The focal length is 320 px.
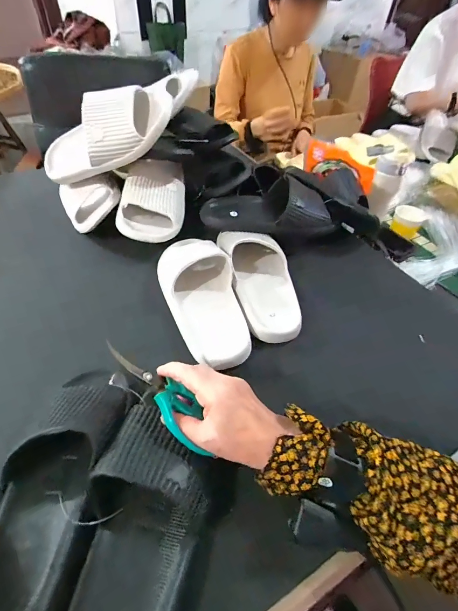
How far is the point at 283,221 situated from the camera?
2.002 feet

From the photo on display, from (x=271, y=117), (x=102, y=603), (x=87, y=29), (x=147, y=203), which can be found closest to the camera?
(x=102, y=603)

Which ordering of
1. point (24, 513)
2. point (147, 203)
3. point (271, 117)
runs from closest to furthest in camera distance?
point (24, 513) < point (147, 203) < point (271, 117)

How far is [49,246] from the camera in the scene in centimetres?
60.6

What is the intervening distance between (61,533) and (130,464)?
8.0 centimetres

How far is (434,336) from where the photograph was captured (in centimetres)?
55.8

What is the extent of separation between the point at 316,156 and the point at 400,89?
5.781 feet

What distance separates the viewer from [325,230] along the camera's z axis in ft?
2.011

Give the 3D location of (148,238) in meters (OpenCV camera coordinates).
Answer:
(-0.144, -0.119, 0.566)

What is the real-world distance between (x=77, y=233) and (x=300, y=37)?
105.9 cm

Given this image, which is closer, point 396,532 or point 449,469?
point 396,532

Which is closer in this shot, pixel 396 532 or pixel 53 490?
pixel 396 532

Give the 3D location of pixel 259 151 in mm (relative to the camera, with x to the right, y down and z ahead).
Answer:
(111, -560, 1153)

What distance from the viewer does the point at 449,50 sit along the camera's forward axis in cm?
155.9

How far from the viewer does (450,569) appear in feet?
0.883

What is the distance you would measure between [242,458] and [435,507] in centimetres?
17.2

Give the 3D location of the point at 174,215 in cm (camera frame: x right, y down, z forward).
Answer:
(-10.1, -16.5, 58.3)

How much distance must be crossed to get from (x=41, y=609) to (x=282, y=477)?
8.41 inches

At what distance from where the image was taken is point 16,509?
0.948 ft

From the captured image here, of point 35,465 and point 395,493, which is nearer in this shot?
point 395,493

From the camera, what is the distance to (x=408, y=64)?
1.864 meters

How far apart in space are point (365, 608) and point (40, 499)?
52.3cm

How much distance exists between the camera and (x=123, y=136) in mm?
481
